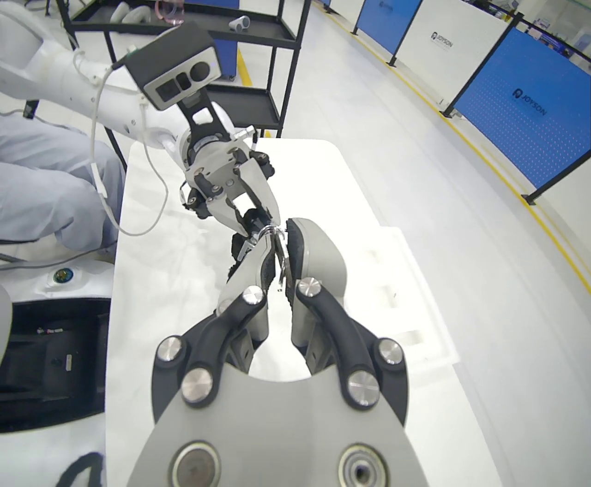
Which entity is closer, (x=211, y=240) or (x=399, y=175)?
(x=211, y=240)

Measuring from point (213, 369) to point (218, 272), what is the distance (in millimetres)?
389

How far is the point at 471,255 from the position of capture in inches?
61.57

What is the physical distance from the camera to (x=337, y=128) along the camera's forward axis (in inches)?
81.73

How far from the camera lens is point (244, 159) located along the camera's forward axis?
21.9cm

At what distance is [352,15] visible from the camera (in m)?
4.34

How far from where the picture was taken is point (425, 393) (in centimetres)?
39.0

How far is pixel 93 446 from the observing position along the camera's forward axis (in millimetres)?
411

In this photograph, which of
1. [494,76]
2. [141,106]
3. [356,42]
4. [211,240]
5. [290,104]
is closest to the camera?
[141,106]

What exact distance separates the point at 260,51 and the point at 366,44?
2.70 metres

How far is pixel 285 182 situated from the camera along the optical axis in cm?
60.2

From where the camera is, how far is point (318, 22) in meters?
4.26

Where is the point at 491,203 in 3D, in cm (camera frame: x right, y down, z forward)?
(202.8, -31.2, 203.7)

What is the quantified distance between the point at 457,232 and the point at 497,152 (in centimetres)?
196.4

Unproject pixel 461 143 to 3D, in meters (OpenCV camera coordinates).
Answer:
(2.220, -1.160, 2.645)

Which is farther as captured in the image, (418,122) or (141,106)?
(418,122)

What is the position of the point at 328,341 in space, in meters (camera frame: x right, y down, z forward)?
(0.013, 0.036, 0.072)

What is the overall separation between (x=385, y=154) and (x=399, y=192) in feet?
1.62

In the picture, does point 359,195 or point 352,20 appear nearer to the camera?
point 359,195

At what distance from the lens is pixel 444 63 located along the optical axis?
3074mm

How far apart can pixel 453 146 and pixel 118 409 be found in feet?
11.22

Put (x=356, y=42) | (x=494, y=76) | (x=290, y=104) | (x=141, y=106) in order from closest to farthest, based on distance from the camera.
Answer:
(x=141, y=106) → (x=290, y=104) → (x=494, y=76) → (x=356, y=42)

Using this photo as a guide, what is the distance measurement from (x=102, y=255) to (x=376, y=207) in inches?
61.72
